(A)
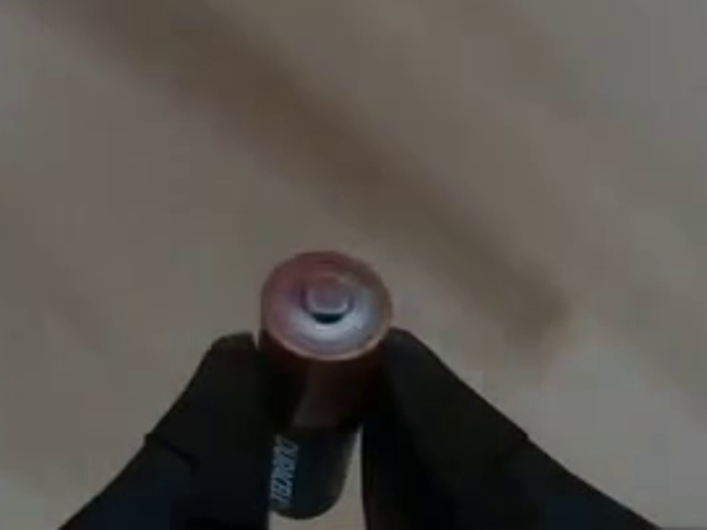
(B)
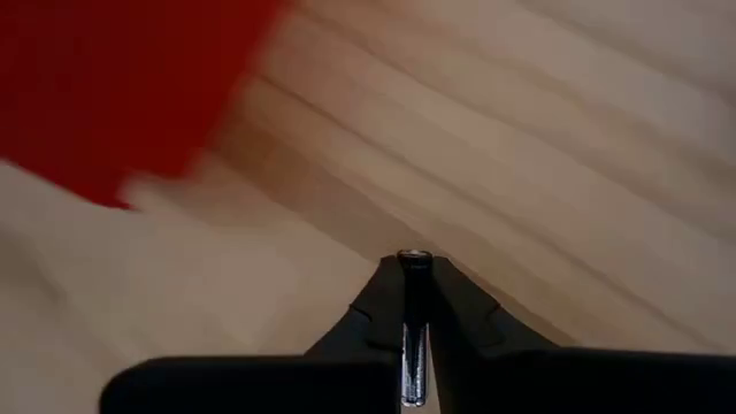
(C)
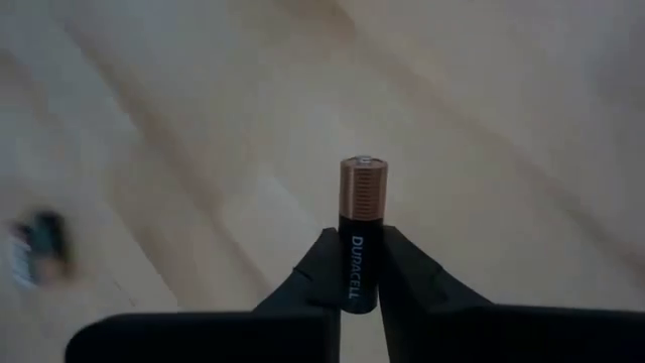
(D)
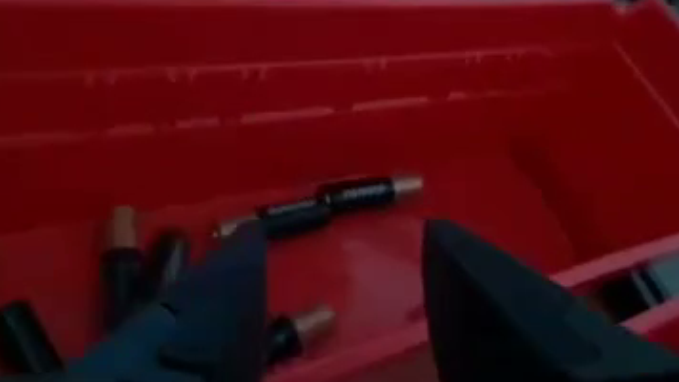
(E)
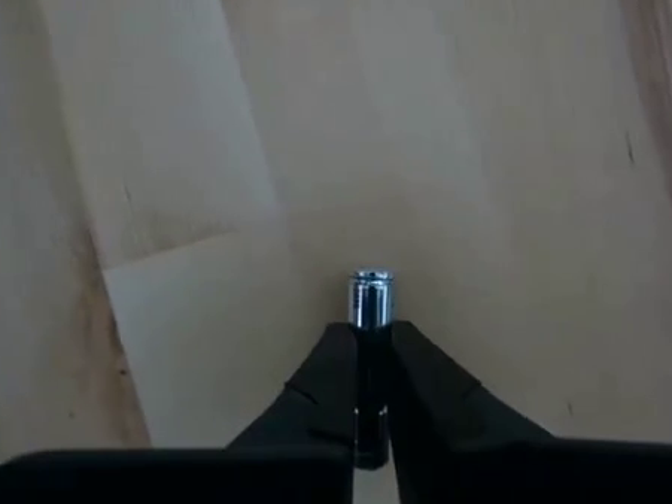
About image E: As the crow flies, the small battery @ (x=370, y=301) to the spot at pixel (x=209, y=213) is 42 millimetres.
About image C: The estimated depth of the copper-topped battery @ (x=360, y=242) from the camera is 92 millimetres.
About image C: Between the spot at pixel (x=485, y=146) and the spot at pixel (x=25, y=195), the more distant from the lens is the spot at pixel (x=25, y=195).
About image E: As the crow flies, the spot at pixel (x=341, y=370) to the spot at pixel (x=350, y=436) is 18 millimetres.
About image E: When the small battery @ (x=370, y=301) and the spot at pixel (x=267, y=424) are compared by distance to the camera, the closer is the spot at pixel (x=267, y=424).
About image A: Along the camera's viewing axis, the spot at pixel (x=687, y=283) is 161 millimetres out.
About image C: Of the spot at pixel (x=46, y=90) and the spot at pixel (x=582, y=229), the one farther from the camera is the spot at pixel (x=46, y=90).
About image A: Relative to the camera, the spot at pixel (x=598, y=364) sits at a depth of 163 millimetres.
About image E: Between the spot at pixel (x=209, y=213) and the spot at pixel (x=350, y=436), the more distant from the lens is the spot at pixel (x=209, y=213).
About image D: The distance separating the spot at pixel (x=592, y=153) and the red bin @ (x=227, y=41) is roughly 192 millimetres.
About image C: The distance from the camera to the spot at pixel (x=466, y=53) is 165 millimetres.
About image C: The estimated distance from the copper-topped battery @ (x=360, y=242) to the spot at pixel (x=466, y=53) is 126 millimetres.
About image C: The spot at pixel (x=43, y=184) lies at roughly 230 millimetres from the camera.
